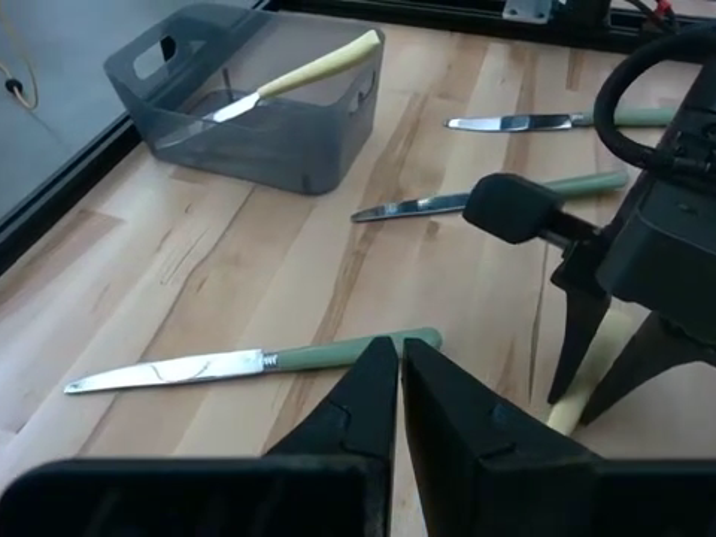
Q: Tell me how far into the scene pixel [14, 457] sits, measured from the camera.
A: Approximately 25.1 cm.
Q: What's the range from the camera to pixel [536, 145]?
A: Approximately 42.4 cm.
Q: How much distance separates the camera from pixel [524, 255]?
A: Approximately 34.0 cm.
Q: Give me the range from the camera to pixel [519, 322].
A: Approximately 30.4 cm.
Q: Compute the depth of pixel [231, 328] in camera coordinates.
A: Approximately 30.3 cm.
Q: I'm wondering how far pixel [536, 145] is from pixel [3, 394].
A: Approximately 43.0 cm.
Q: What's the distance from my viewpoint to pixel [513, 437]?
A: Approximately 6.2 cm.
